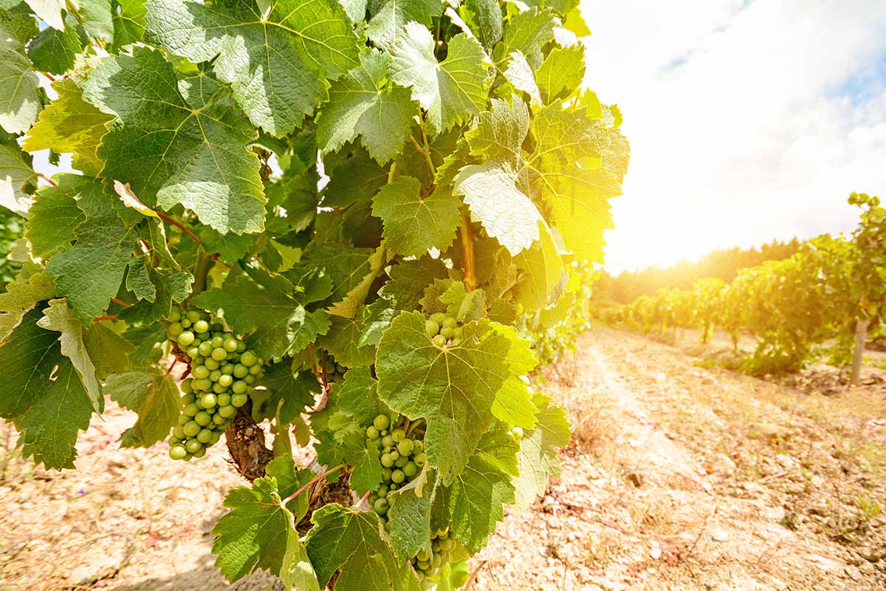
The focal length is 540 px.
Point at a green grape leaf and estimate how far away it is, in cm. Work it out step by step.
Pixel: (177, 142)
Endpoints: (99, 65), (262, 226)
Apparent size = sqrt((262 - 99)^2 + (226 - 65)^2) = 229 px
Actual size: about 18.3 cm
Depth = focal length * actual size / apparent size = 540 * 18.3 / 229 = 43.2 cm
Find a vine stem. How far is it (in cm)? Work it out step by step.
Pixel: (468, 252)
Endpoints: (464, 209), (470, 291)
Apparent size = sqrt((470 - 464)^2 + (291 - 209)^2) = 82 px
Actual size: about 7.6 cm
Depth = focal length * actual size / apparent size = 540 * 7.6 / 82 = 50.0 cm
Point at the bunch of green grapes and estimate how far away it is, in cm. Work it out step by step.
Pixel: (209, 381)
Endpoints: (202, 456), (214, 317)
Apparent size = sqrt((214 - 202)^2 + (456 - 317)^2) = 140 px
Actual size: about 14.5 cm
Depth = focal length * actual size / apparent size = 540 * 14.5 / 140 = 55.9 cm
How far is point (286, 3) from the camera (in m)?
0.416
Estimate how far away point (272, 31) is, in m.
0.429
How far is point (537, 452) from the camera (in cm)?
57.9
